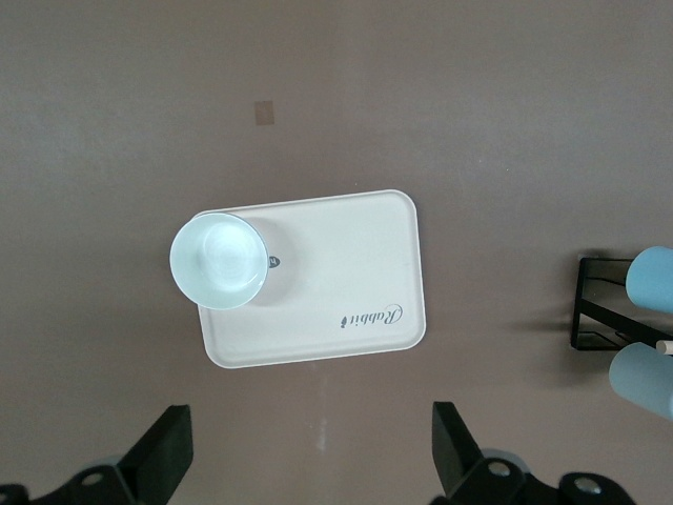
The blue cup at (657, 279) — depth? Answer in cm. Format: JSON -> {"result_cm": 44.0}
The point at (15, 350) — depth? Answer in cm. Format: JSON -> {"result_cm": 57.2}
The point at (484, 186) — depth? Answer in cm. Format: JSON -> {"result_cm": 54.3}
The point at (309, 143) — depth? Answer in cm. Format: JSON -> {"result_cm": 53.3}
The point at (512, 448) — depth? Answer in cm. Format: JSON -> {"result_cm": 60.0}
